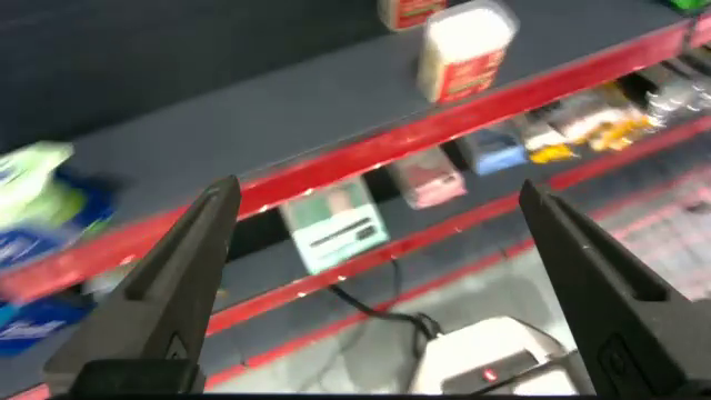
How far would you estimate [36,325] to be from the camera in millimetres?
649

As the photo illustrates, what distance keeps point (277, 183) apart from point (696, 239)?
1528mm

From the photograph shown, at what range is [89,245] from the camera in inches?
13.98

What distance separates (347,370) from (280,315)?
0.29 metres

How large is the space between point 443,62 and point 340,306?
818mm

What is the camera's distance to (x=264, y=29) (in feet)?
1.59

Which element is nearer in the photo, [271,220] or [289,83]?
[289,83]

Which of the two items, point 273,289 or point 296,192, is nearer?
point 296,192

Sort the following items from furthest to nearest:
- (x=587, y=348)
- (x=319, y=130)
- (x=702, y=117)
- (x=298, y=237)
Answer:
(x=702, y=117), (x=298, y=237), (x=319, y=130), (x=587, y=348)

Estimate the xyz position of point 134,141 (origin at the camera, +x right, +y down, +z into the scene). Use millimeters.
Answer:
(-245, -67, 412)

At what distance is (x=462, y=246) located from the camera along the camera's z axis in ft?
3.73

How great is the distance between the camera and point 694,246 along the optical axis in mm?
1221

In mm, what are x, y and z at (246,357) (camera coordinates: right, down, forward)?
(-283, 424, 979)

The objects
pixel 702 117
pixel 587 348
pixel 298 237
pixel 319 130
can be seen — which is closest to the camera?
pixel 587 348

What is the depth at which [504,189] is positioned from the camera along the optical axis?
799 mm

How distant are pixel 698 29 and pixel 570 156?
1.272 feet

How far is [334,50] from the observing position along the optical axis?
0.47 meters

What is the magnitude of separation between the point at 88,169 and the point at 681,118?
3.939ft

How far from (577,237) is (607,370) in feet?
0.10

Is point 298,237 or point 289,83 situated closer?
point 289,83

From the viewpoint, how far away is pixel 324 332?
1.01 meters

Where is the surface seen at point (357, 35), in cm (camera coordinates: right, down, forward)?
(0.8, -21.7, 47.7)

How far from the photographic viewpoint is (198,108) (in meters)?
0.43
